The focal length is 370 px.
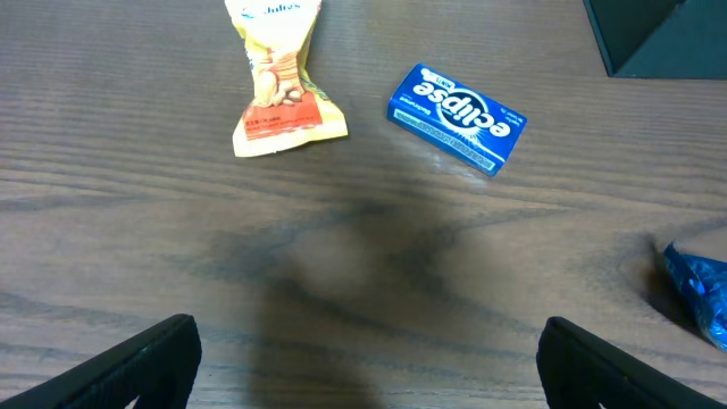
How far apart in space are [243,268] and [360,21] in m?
0.196

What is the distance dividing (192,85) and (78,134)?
0.243ft

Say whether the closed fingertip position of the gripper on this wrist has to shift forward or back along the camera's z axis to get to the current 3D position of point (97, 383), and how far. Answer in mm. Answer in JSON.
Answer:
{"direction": "back", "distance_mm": 33}

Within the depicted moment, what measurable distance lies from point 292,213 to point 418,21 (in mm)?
175

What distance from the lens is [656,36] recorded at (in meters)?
0.221

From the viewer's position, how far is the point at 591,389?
0.074 m

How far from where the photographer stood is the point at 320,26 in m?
0.269

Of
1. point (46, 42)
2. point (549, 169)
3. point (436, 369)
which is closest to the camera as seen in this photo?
point (436, 369)

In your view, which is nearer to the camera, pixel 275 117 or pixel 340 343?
pixel 340 343

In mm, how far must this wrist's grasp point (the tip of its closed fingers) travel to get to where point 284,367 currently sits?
105

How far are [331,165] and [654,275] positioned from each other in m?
0.196

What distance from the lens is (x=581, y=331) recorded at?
0.083 meters

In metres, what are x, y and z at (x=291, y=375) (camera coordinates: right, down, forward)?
(-0.037, 0.083, 0.180)

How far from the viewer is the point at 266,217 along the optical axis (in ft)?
0.690

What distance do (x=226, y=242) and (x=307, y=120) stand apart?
82 millimetres

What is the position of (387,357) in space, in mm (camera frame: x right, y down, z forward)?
(11, 76, 185)

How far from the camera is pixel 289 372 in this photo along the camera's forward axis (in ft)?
0.591

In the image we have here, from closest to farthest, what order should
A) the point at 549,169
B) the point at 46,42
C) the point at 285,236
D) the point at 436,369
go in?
the point at 436,369 → the point at 285,236 → the point at 549,169 → the point at 46,42

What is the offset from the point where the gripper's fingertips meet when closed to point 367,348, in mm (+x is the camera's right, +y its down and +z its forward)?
(1, 39, 91)

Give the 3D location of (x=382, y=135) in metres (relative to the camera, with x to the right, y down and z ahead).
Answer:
(0.010, -0.044, 0.234)

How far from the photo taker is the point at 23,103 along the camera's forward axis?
23.3cm

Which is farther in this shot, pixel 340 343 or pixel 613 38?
pixel 613 38

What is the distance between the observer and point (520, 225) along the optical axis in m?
0.215

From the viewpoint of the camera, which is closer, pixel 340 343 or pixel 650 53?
pixel 340 343

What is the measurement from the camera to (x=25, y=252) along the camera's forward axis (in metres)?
0.197

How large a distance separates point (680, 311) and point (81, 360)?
312 mm

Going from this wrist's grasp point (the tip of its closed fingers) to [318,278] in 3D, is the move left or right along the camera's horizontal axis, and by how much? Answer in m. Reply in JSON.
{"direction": "left", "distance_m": 0.025}
